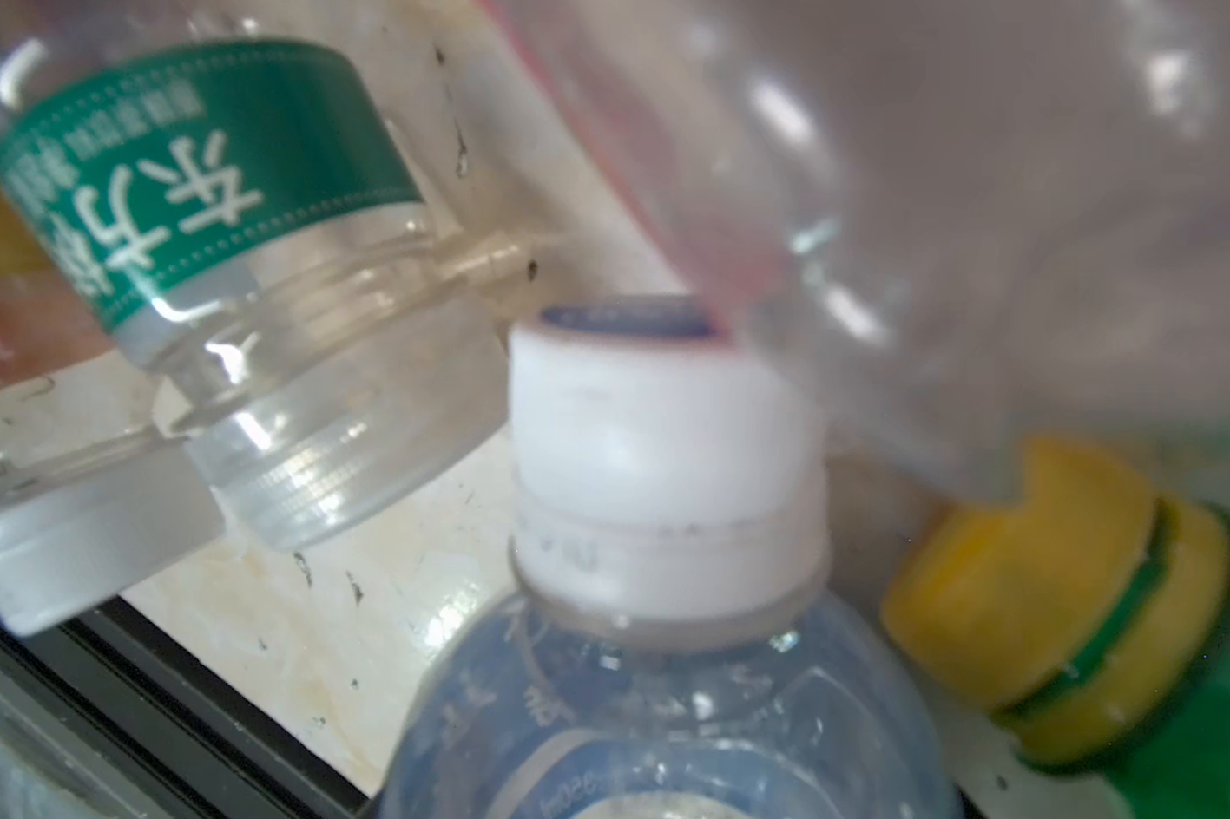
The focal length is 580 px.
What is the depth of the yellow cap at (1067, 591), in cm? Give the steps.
True size ~ 2.6 cm
Opposite edges: (971, 702), (1155, 492)
Apparent size = sqrt((1155 - 971)**2 + (702 - 492)**2) = 279 px
Depth = focal length * true size / apparent size = 580 * 2.6 / 279 = 5.4 cm
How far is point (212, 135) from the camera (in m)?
0.058
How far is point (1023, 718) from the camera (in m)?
0.057
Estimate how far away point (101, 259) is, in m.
0.059
